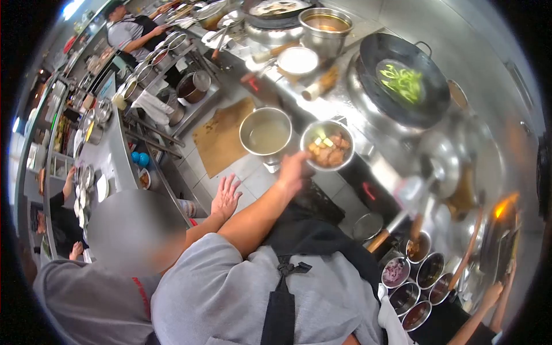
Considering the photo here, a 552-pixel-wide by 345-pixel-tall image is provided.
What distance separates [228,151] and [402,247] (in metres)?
1.44

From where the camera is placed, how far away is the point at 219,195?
61.5cm

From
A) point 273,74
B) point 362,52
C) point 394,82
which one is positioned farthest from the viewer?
point 273,74

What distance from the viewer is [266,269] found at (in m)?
0.20

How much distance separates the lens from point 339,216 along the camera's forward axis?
1357 mm

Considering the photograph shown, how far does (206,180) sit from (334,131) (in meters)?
1.37

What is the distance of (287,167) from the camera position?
454 millimetres

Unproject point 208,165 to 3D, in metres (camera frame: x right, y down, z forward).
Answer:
(-0.675, -0.106, 1.576)

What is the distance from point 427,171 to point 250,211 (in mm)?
677

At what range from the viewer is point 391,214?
73.2cm

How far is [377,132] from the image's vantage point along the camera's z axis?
66.4 cm

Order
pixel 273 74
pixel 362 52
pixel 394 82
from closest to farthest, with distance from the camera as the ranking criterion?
pixel 362 52, pixel 394 82, pixel 273 74

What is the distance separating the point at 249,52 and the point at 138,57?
44.86 inches

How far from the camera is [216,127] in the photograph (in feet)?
5.22

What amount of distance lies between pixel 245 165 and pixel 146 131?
40.09 inches

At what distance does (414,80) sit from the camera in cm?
53.9

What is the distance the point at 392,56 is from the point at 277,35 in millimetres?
642

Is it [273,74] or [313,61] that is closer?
[313,61]

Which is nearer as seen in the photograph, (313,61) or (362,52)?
(362,52)

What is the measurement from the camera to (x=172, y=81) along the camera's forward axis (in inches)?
58.43

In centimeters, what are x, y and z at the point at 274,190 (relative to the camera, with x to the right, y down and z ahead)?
(-1.5, 3.5, 44.2)

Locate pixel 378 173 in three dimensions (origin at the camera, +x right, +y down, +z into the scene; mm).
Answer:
(360, -12, 577)
